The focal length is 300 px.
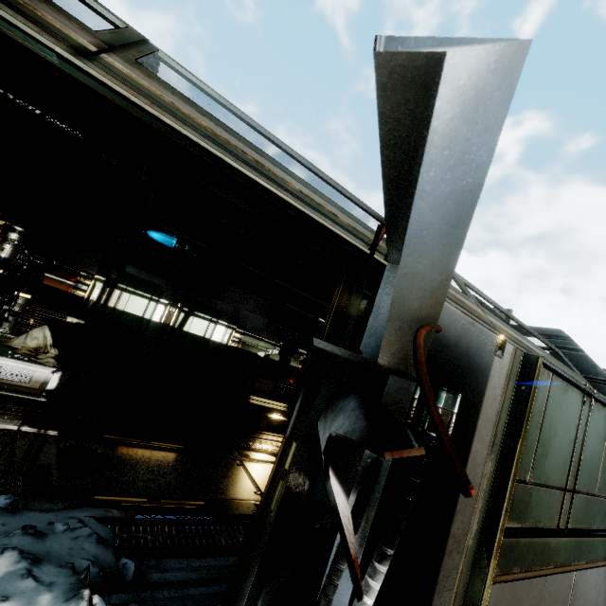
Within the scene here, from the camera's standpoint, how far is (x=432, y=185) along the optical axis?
0.71m

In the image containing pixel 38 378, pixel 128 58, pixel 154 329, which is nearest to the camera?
pixel 128 58

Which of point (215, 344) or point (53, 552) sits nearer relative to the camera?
point (53, 552)

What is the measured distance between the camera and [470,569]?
2459 mm

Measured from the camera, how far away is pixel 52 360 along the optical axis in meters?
6.52

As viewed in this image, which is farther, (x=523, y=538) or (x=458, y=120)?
(x=523, y=538)

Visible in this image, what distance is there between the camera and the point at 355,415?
97 centimetres

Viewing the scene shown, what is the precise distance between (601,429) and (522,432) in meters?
1.79

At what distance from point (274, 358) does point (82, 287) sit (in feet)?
19.5

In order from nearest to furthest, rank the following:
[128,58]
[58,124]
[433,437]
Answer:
[433,437], [128,58], [58,124]

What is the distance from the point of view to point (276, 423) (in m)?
8.62

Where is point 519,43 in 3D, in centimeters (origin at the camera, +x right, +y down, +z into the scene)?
(41, -50, 58)

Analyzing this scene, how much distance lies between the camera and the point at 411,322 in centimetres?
84

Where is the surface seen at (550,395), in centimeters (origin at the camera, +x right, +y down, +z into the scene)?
(222, 83, 272)

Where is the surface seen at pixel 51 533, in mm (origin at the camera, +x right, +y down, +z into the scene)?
(-2304, 2113, 2777)

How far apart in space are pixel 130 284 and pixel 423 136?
9.07 m

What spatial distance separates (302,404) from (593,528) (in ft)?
13.5

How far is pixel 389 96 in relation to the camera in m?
0.76

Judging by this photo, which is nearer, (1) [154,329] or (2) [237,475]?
(2) [237,475]

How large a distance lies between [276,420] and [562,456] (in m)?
6.88

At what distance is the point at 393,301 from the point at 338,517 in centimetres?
65

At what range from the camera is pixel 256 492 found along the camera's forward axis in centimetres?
509

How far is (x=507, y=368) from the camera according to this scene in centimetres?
261
